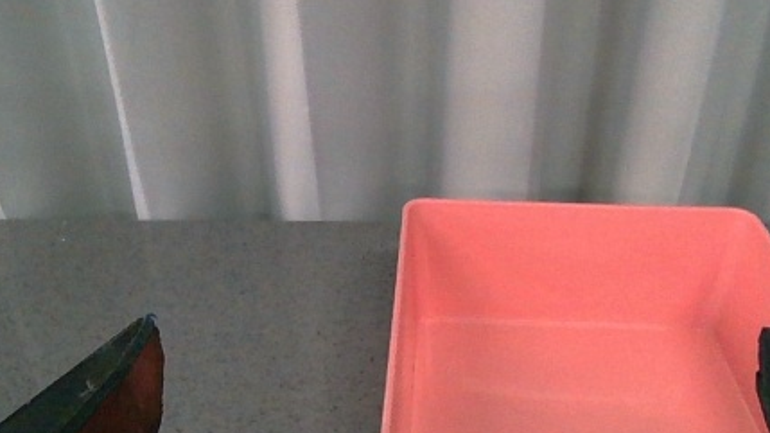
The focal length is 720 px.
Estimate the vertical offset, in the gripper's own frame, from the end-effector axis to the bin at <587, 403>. down 29.8 cm
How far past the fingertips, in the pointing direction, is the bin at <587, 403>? 26.2 cm
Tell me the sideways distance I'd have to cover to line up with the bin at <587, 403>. right 12.3 cm
